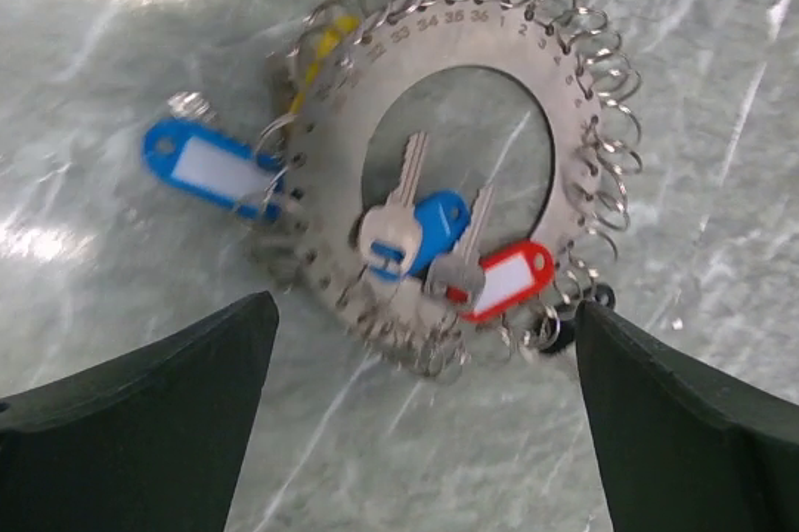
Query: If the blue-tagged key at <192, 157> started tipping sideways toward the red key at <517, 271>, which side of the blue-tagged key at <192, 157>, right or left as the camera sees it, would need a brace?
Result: Right.
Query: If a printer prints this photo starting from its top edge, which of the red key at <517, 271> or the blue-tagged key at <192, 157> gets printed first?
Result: The blue-tagged key.
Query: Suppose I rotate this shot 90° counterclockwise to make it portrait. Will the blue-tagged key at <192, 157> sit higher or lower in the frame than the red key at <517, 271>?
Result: Lower.
